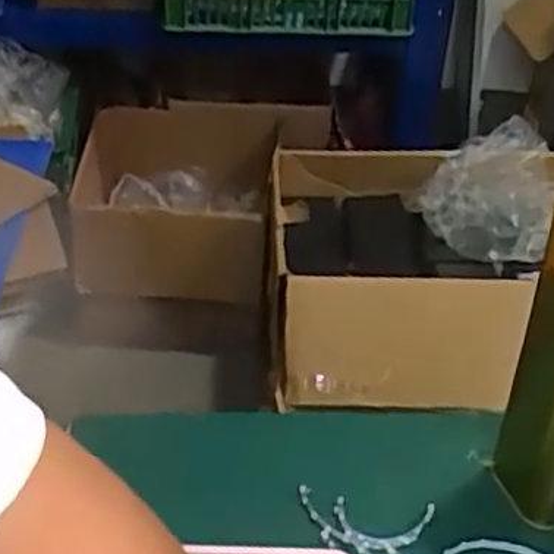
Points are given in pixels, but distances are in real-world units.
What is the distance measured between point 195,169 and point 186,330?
0.336m

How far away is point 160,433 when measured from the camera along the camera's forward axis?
0.636 metres

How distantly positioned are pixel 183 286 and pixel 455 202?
0.486m

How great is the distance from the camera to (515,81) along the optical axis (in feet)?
7.076

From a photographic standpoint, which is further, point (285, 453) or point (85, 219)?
point (85, 219)

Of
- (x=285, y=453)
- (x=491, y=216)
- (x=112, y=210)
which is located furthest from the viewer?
(x=112, y=210)

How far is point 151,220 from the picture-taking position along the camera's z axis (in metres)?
1.612

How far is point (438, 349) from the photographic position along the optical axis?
1.332m

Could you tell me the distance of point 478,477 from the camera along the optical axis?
598 mm

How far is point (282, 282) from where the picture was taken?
1333 mm

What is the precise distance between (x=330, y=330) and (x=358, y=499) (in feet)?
2.473

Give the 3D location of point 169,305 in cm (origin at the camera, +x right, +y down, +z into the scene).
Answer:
(-19.2, 5.0, 165.0)

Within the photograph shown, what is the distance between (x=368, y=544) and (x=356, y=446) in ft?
0.300

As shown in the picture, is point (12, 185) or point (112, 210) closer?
point (12, 185)

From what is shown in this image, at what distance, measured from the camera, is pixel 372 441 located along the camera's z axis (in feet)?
2.075

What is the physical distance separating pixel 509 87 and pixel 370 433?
171.6cm

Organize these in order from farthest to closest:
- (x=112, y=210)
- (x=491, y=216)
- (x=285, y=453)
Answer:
(x=112, y=210), (x=491, y=216), (x=285, y=453)

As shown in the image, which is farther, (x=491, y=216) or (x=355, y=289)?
(x=491, y=216)

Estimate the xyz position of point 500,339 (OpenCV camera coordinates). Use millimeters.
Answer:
(311, 86, 1303)

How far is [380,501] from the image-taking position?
0.606 meters

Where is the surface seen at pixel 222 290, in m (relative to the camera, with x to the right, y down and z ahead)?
(-0.095, 0.023, 1.601)

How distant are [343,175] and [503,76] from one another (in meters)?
0.748

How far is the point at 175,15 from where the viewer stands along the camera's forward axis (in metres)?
1.545
